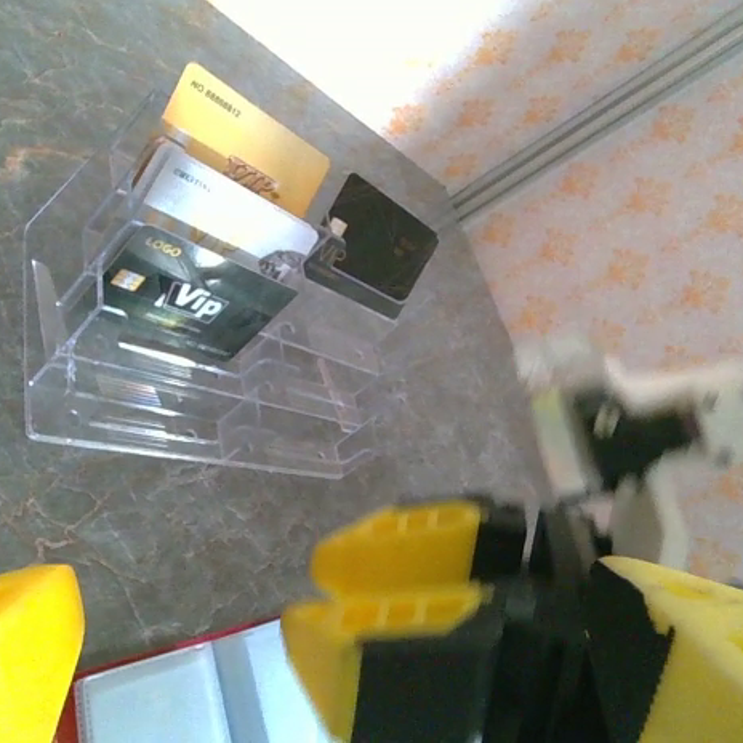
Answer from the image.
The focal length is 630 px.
* **the gold card at (237, 138) approach depth from the jaw tips:** 7.9 inches.
* **lateral move to align with the dark VIP card at (372, 266):** Right by 0.8 inches.
* **the gold card at (237, 138) side-to-side offset from the fingertips:** Left by 1.5 inches.
* **gripper approach offset of the dark VIP card at (372, 266):** 10.1 inches.
* **wrist-cam vertical offset from the gripper axis to the gold card at (237, 138):** Up by 1.6 inches.
